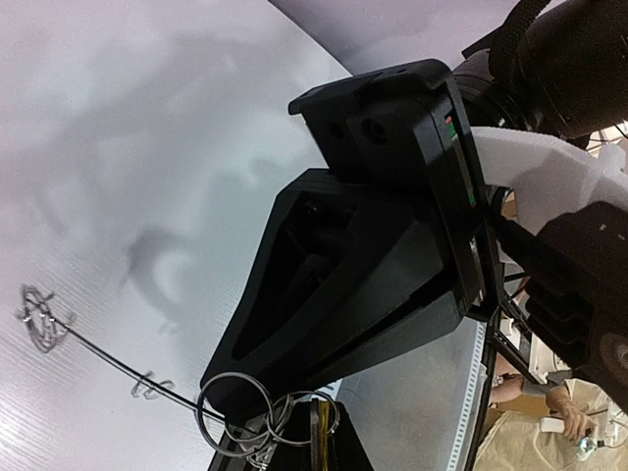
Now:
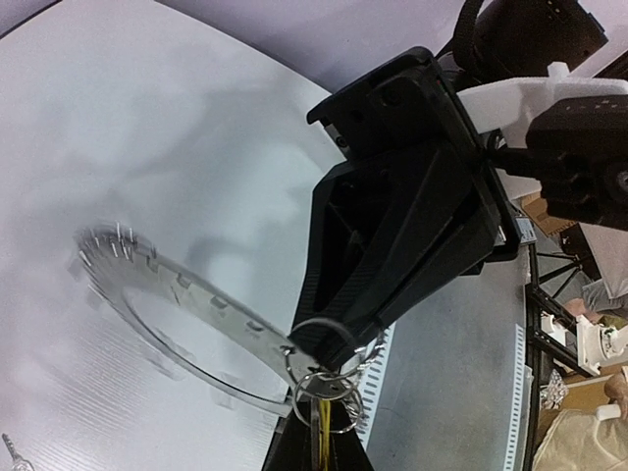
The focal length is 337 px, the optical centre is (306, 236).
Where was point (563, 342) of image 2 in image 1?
[518, 346]
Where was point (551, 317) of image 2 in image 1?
[511, 320]
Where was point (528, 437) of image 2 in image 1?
[474, 433]
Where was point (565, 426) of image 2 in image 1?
[507, 428]
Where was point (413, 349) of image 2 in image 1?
hidden
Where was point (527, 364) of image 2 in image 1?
[482, 362]
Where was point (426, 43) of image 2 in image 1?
[443, 29]
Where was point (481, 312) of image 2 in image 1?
hidden
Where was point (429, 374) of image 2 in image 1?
[392, 359]
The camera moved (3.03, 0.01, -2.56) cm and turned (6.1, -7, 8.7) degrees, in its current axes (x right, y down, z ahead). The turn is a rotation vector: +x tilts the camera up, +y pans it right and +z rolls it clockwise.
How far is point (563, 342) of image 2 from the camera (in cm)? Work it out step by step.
Same point in image 1: (518, 346)
Lens distortion: too large to triangulate
Depth ≈ 66.9 cm
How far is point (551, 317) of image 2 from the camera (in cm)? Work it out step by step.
Same point in image 1: (511, 320)
Lens distortion: too large to triangulate
Depth ≈ 66.9 cm
